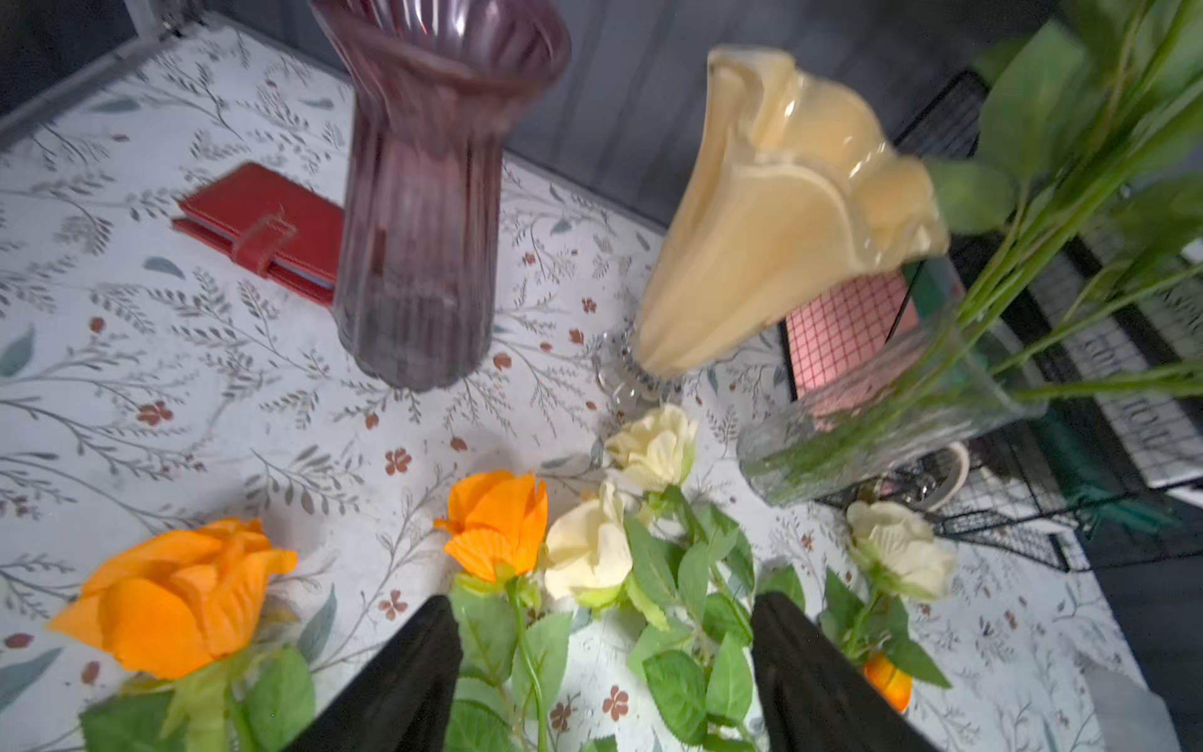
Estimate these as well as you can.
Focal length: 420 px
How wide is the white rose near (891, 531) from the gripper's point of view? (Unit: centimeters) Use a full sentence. Side to side, the width of the white rose near (891, 531) is about 5.3 centimeters.
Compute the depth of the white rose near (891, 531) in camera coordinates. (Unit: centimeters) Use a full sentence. The camera is separated from the white rose near (891, 531) by 35.6 centimeters.
